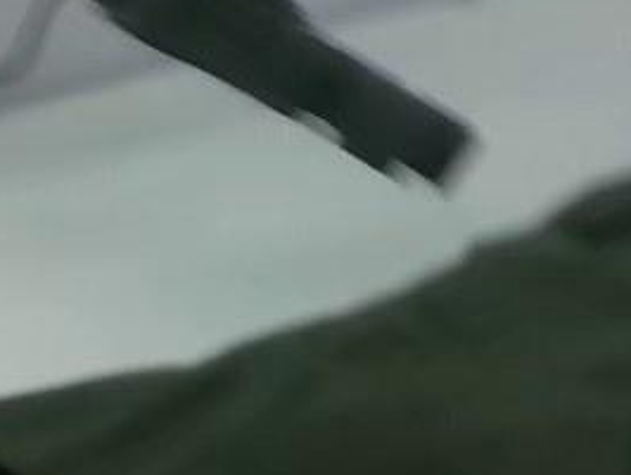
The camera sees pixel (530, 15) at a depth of 83.7 centimeters.
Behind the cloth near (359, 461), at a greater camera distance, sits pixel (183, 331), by 9.9 centimeters.
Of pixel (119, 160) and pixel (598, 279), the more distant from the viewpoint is pixel (119, 160).
